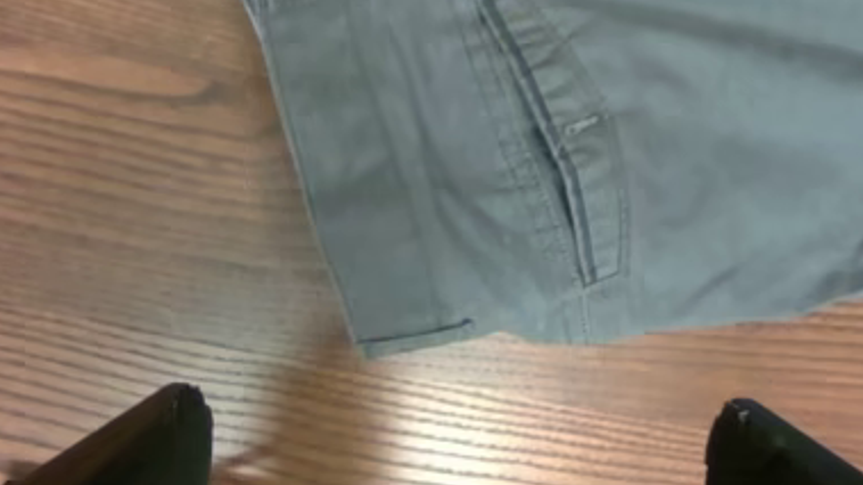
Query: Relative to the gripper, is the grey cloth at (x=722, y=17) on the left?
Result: No.
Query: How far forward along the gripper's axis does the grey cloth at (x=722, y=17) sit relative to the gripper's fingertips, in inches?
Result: 10.7
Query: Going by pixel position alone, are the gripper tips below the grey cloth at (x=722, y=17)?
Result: Yes.
